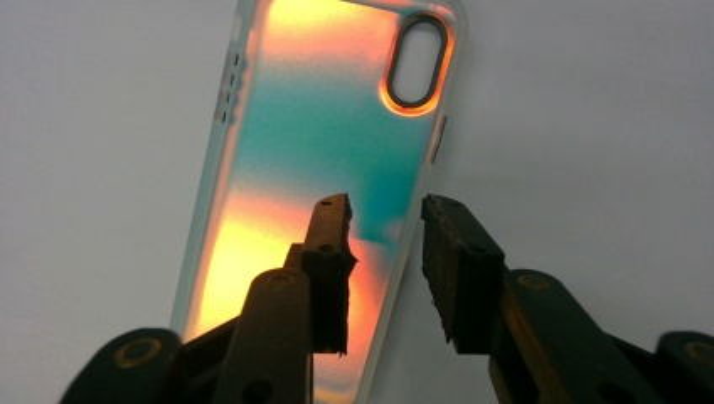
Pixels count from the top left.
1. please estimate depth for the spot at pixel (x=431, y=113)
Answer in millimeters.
117 mm.
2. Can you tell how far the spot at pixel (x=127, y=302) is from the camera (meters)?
0.139 m.
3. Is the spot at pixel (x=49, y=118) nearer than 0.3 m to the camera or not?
Yes.
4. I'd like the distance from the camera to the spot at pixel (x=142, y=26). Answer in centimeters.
12.8 cm.
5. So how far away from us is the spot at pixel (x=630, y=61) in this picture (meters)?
0.109 m.
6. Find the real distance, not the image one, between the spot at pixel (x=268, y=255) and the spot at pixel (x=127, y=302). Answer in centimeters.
6.1 cm.
